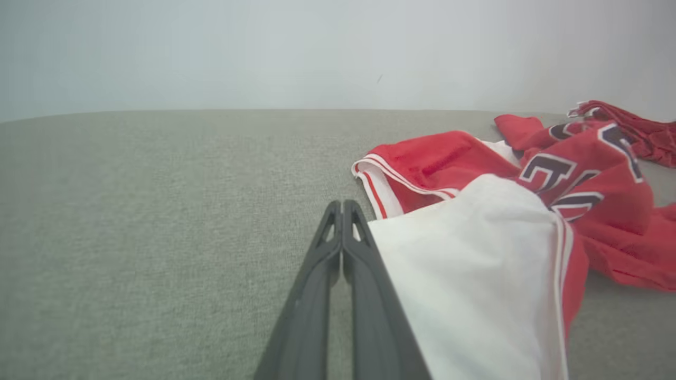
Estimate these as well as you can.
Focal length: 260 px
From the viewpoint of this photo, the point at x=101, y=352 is 4.5 inches away.
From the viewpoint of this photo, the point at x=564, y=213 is 5.9 inches away.
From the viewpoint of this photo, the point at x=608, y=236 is 5.9 inches away.
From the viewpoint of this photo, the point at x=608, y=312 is 6.2 inches away.
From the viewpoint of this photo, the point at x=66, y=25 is 13.8 inches away.
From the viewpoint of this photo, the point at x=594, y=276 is 6.9 inches away.
